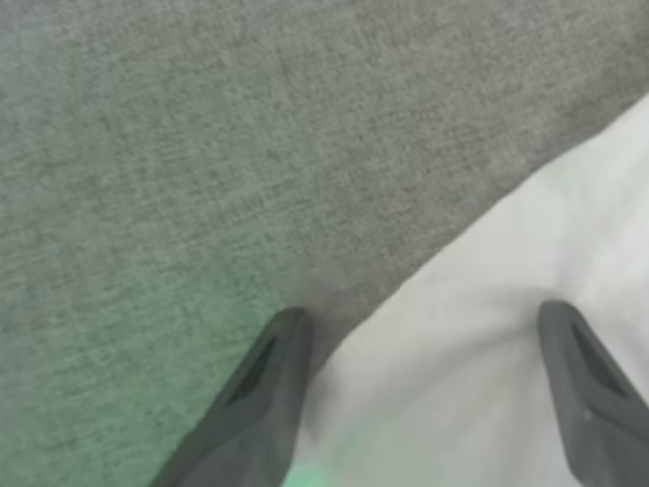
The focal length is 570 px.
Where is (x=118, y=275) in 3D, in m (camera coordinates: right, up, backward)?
(-0.040, -0.006, -0.122)

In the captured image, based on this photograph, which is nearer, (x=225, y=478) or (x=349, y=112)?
(x=225, y=478)

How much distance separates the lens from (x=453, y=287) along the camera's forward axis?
0.106 m

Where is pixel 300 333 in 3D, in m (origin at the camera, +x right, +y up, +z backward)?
(-0.004, -0.016, -0.103)

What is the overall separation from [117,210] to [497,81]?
3.13 inches

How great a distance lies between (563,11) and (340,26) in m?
0.045

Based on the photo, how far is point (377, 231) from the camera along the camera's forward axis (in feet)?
0.377

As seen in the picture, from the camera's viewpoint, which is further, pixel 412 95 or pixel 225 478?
pixel 412 95

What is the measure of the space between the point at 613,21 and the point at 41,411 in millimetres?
139

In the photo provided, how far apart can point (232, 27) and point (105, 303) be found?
0.196 feet

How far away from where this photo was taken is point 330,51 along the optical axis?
4.53 inches

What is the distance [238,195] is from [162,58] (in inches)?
1.21

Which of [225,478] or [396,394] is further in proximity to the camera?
[396,394]

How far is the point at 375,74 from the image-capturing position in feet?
0.375

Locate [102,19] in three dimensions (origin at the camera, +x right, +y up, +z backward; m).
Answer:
(-0.043, 0.044, -0.121)

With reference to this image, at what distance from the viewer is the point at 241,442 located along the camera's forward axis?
78mm

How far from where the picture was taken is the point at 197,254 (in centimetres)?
12.0

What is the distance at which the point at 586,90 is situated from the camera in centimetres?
10.8

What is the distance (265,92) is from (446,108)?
3.6cm

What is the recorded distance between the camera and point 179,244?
0.395ft

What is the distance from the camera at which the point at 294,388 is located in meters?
0.096
